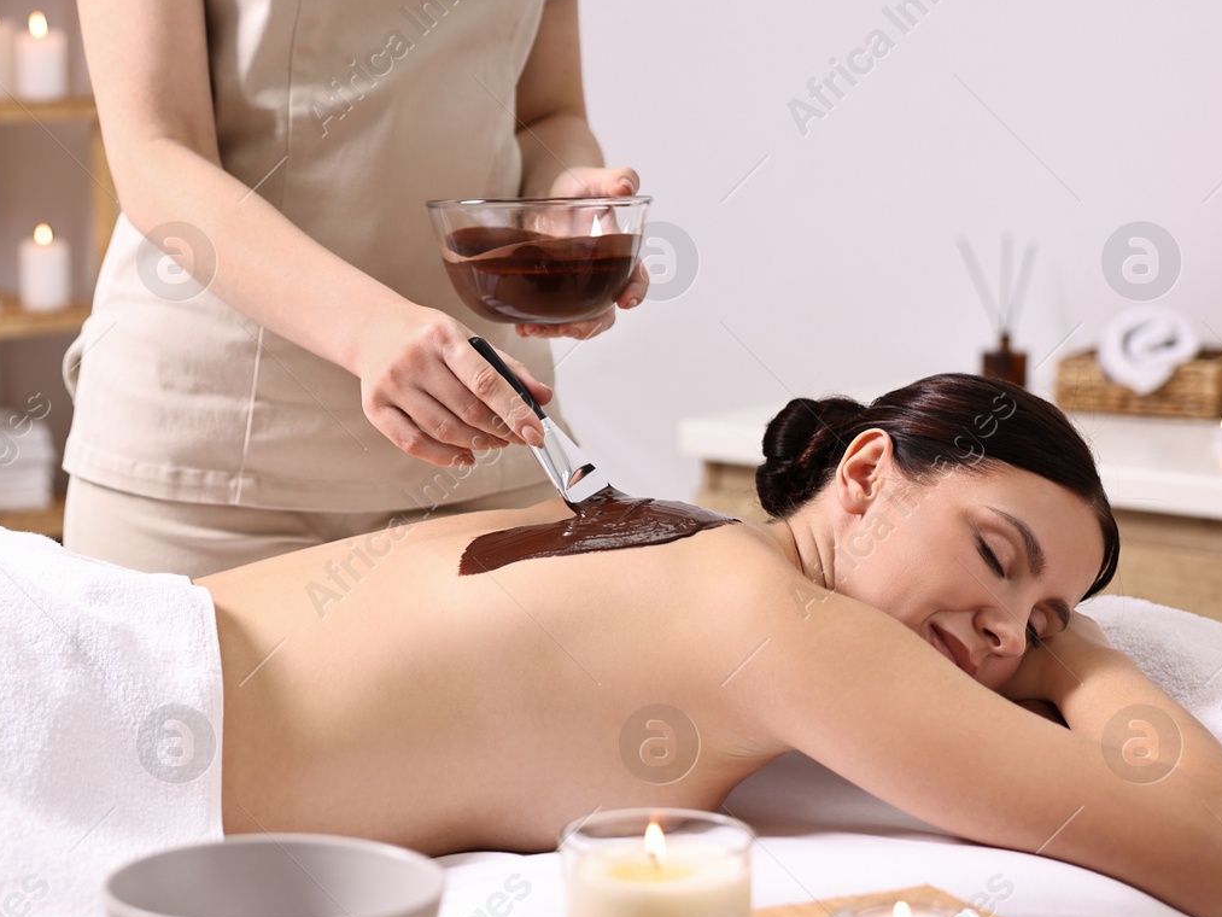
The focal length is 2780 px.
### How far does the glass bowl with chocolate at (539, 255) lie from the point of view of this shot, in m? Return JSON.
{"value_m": 1.848}

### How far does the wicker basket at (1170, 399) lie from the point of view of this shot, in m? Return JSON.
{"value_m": 2.795}

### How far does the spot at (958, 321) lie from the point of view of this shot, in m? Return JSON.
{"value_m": 3.053}

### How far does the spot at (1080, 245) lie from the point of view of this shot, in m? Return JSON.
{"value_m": 2.947}

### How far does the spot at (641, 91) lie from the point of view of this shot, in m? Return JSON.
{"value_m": 3.238}

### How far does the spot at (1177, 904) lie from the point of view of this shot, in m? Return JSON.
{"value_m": 1.719}

